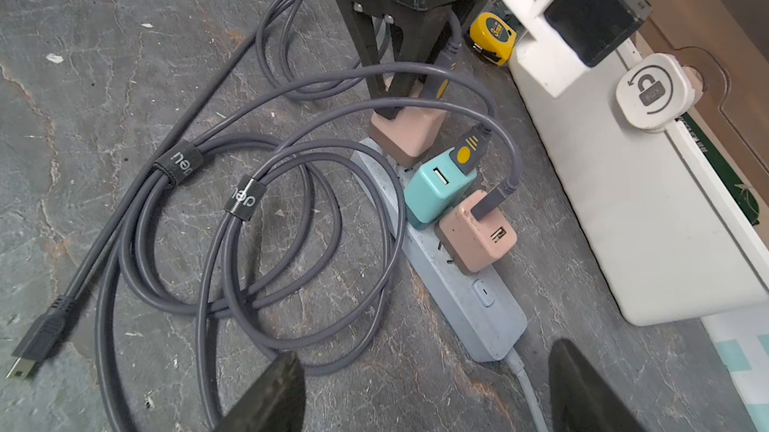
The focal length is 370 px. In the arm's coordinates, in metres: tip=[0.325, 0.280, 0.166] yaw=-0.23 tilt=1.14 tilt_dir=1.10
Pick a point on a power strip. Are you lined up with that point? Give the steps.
Power strip: at (476, 307)
Where the gripper would land, going straight down: (294, 417)
Offset right in the image ~ 0.105 m
Offset up in the image ~ 0.063 m
Image right, in the arm's axes = (cos(yaw), sin(yaw)) = (cos(-0.23), sin(-0.23)) = (0.974, -0.228)
Image up, in the arm's axes = (-sin(yaw), cos(yaw)) = (0.228, 0.974)
Move = offset right * image right + offset up * image up = 0.105 * (0.974, -0.228) + 0.063 * (0.228, 0.974) = (0.117, 0.037) m
New position = tip + move = (0.325, 0.280) + (0.117, 0.037) = (0.442, 0.317) m
Length of the move = sqrt(0.117**2 + 0.037**2) = 0.123 m
Lined up (within 0.02 m)? 0.123 >= 0.02, so no
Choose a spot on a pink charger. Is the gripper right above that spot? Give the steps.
Pink charger: at (407, 140)
Where the gripper would land, going straight down: (294, 417)
Offset right in the image ~ 0.028 m
Offset up in the image ~ 0.140 m
Image right, in the arm's axes = (cos(yaw), sin(yaw)) = (cos(-0.23), sin(-0.23)) = (0.974, -0.228)
Image up, in the arm's axes = (-sin(yaw), cos(yaw)) = (0.228, 0.974)
Move = offset right * image right + offset up * image up = 0.028 * (0.974, -0.228) + 0.140 * (0.228, 0.974) = (0.059, 0.130) m
New position = tip + move = (0.325, 0.280) + (0.059, 0.130) = (0.384, 0.410) m
Length of the move = sqrt(0.059**2 + 0.130**2) = 0.143 m
Lined up (within 0.02 m)? 0.143 >= 0.02, so no
